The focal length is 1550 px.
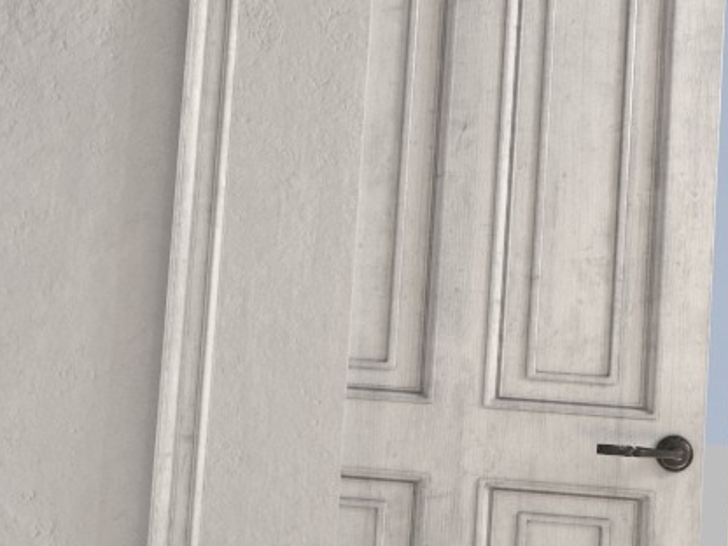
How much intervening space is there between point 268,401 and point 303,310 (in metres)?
0.22

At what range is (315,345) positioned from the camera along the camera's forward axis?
348 centimetres

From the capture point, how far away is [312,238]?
3.50 m

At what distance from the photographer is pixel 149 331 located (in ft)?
11.6

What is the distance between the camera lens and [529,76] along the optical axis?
352 centimetres

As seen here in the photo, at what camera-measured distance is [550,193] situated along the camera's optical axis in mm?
3502

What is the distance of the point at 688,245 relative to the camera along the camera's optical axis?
11.3 ft

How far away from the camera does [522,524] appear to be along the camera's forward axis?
3443mm

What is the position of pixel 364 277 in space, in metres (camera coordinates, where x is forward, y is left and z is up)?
(3.52, 0.00, -0.01)

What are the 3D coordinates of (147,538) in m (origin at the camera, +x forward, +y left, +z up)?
(3.49, 0.49, -0.60)

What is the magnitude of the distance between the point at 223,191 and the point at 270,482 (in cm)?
66

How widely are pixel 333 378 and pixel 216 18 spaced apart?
871 mm

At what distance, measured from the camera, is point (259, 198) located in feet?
11.6

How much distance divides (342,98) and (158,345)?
2.30 feet

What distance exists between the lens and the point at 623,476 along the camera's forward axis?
3419mm

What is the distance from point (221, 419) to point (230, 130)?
66 centimetres

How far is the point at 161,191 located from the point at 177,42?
348 millimetres

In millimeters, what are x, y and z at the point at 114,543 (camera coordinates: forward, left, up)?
(3493, 563, -609)
